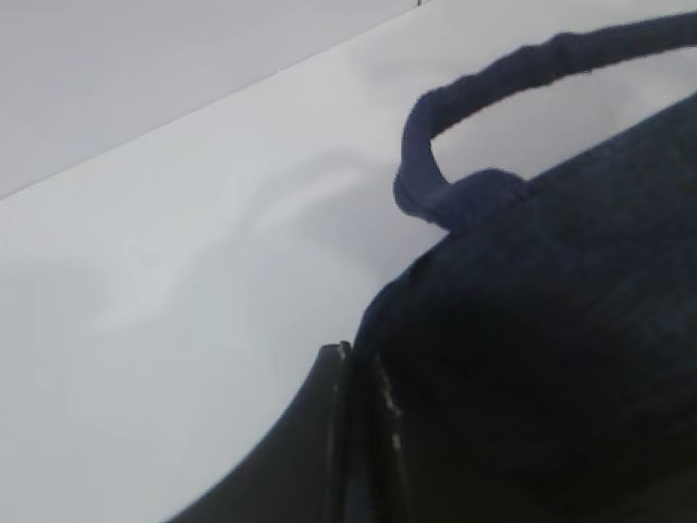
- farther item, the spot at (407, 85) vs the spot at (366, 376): The spot at (407, 85).
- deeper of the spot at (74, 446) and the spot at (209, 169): The spot at (209, 169).
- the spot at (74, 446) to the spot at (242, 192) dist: 0.178 meters.
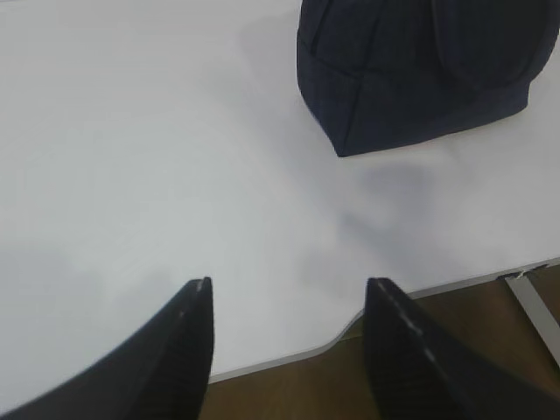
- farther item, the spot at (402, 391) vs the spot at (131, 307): The spot at (131, 307).
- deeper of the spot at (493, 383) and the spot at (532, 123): The spot at (532, 123).
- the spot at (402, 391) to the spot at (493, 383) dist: 0.022 meters.
